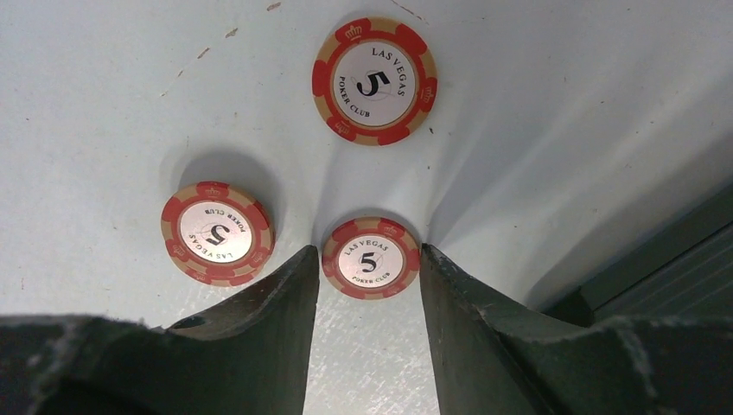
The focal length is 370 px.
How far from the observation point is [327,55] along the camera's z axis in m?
0.113

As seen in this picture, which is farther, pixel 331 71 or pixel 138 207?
pixel 138 207

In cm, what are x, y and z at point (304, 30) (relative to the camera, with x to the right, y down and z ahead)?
(-2.0, -5.4, 11.2)

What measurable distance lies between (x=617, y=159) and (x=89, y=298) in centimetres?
22.2

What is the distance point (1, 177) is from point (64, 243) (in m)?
0.031

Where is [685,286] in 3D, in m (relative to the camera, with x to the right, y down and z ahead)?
(0.105, 0.026, 0.122)

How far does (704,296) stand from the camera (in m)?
0.117

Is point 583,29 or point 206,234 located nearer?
point 583,29

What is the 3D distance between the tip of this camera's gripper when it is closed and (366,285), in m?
0.017

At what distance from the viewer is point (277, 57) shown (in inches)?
4.56

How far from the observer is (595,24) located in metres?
0.112

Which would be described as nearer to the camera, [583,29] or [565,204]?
[583,29]

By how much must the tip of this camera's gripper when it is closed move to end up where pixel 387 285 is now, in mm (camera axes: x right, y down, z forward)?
(8, 15, 7)

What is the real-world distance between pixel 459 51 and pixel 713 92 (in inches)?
3.43

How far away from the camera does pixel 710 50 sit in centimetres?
11.6

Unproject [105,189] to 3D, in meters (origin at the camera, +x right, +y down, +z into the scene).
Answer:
(-0.098, -0.007, 0.137)

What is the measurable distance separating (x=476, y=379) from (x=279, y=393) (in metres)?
0.044

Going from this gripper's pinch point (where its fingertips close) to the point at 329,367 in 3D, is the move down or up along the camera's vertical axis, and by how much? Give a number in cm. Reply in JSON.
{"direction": "down", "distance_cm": 6.1}

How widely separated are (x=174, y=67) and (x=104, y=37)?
21 mm

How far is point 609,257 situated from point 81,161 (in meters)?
0.208

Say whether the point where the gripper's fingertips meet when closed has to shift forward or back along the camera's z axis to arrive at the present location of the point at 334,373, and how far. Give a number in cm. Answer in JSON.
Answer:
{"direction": "forward", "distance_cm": 3.7}

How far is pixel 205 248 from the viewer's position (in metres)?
0.139

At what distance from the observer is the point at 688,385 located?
0.031 meters

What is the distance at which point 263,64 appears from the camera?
0.383ft

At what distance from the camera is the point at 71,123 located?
0.409 ft
